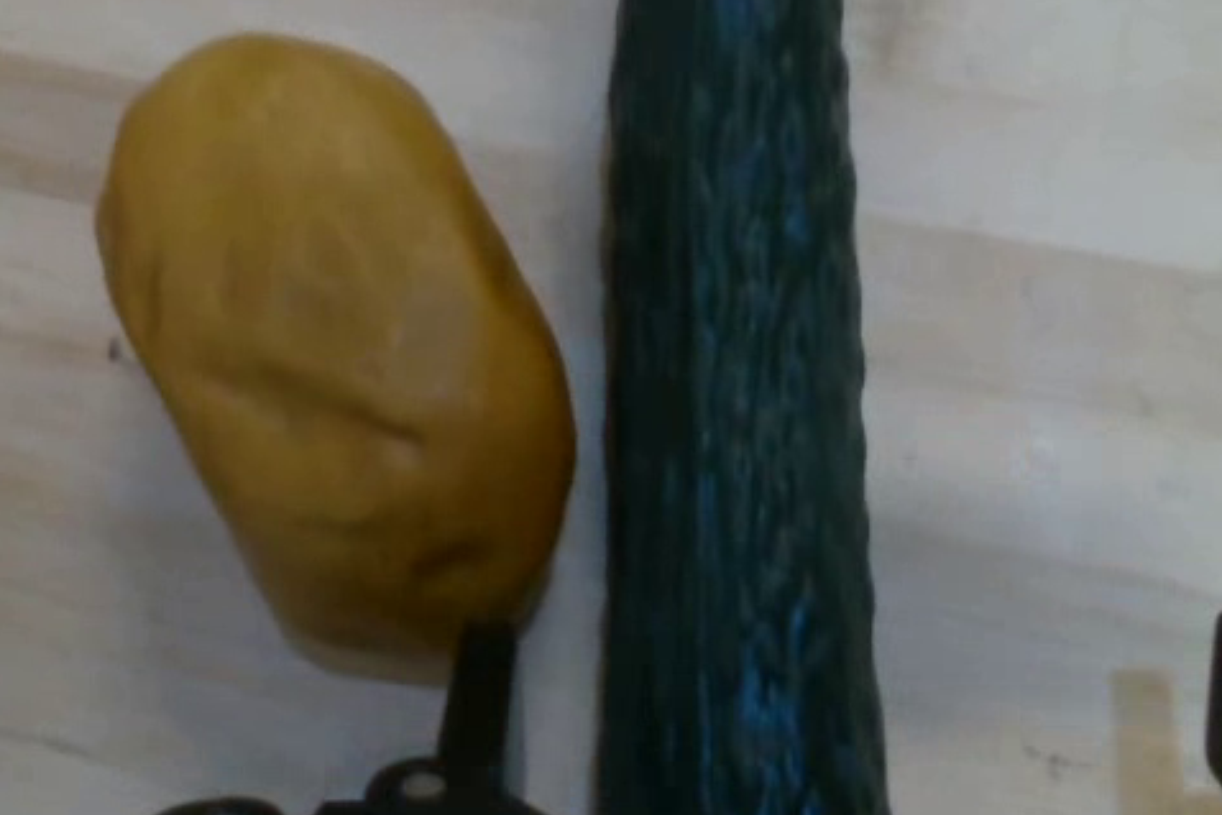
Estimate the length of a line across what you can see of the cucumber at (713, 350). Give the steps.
True span ≈ 3.5 cm
Edge pixels: (609, 357), (859, 342)
Span in the image = sqrt((859 - 609)^2 + (357 - 342)^2) = 250 px
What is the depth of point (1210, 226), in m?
0.235
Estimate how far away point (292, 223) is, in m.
0.198
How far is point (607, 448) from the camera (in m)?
0.220
